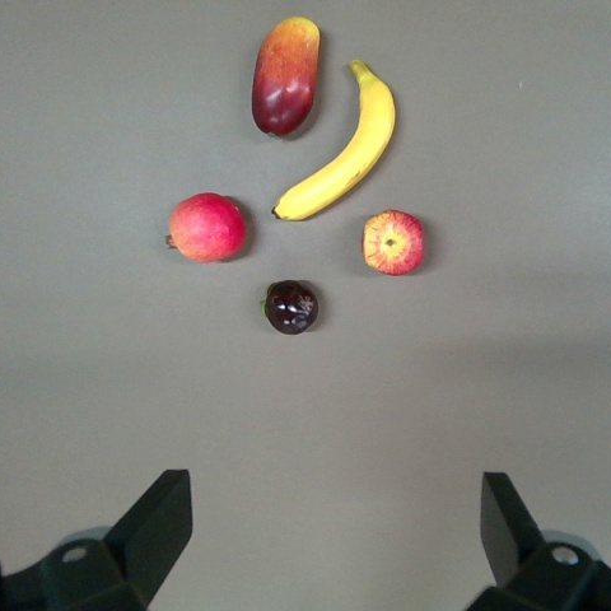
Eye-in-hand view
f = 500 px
Which way should you move, and how far in each direction, so you point directly at the banana @ <321, 190>?
A) right by 3.9 cm, down by 15.9 cm
B) left by 3.9 cm, down by 15.9 cm
C) right by 3.9 cm, up by 15.9 cm
D) left by 3.9 cm, up by 15.9 cm
Answer: D) left by 3.9 cm, up by 15.9 cm
Robot, how far are your fingertips from the plain red fruit @ <208, 228>?
A) 8.9 cm
B) 19.1 cm
C) 4.1 cm
D) 41.1 cm
Answer: D) 41.1 cm
Along the direction of approach, how far does the banana @ <321, 190> lie ahead of the tips?
A) 11.4 cm
B) 20.9 cm
C) 38.3 cm
D) 6.2 cm
Answer: C) 38.3 cm
teleop check: sideways distance from claw to the dark maroon fruit @ <290, 306>?
A) left by 7.3 cm
B) right by 7.3 cm
Answer: A) left by 7.3 cm
Q: Based on the wrist camera image, which vertical direction must the end effector shift to point directly at the dark maroon fruit @ <290, 306>?
A) down
B) up
Answer: B) up
